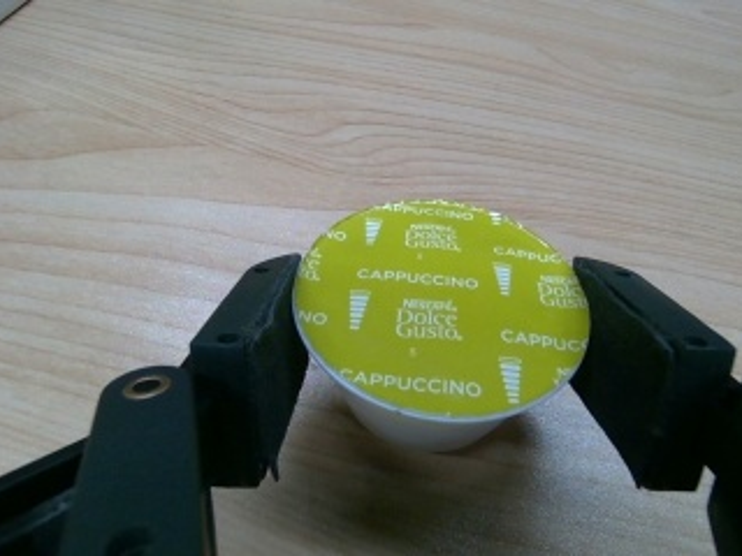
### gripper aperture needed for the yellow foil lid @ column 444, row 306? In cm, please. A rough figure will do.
Around 5 cm across.

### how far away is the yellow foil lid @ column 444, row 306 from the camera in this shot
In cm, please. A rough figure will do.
Roughly 8 cm.

